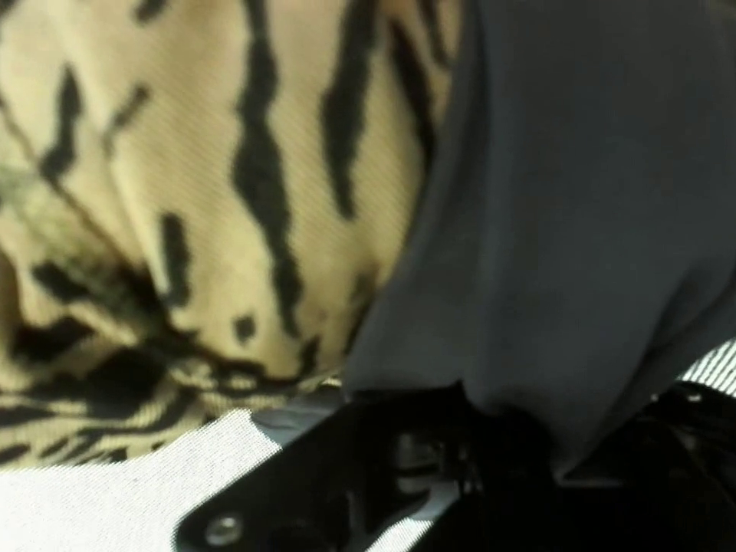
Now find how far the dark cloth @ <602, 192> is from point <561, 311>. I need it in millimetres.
18 mm
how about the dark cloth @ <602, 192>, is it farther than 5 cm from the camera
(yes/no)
yes
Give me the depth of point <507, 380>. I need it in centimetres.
8.6 cm
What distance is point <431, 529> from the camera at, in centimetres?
8.7 cm
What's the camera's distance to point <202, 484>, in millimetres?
444 mm
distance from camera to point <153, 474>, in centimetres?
43.9 cm
